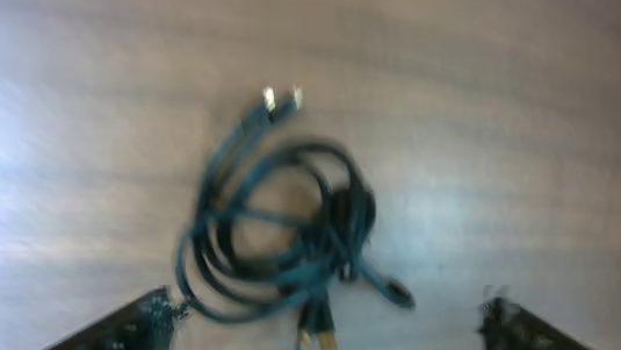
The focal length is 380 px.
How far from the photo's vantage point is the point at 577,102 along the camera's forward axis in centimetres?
41.6

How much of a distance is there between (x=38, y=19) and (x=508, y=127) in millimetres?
389

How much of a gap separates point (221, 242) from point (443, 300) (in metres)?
0.215

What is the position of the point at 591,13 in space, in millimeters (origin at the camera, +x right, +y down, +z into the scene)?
(337, -194, 427)

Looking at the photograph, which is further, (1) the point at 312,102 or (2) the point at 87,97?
(1) the point at 312,102

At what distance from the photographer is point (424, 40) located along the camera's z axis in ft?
1.087

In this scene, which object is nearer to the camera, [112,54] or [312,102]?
[112,54]

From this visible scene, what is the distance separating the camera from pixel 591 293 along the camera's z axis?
42.3 centimetres

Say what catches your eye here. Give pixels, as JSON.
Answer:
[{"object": "cables", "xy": [282, 225]}]

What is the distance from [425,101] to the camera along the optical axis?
33.1 cm

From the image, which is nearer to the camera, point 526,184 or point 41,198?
point 41,198

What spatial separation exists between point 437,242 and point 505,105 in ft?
0.526

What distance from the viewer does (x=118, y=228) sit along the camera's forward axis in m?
0.239

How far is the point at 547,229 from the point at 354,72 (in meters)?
0.279

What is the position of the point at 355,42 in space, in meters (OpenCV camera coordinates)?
(0.037, -0.107, 0.305)

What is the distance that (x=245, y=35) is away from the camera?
0.271 m

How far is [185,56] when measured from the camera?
25.6 centimetres

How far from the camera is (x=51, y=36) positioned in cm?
22.8
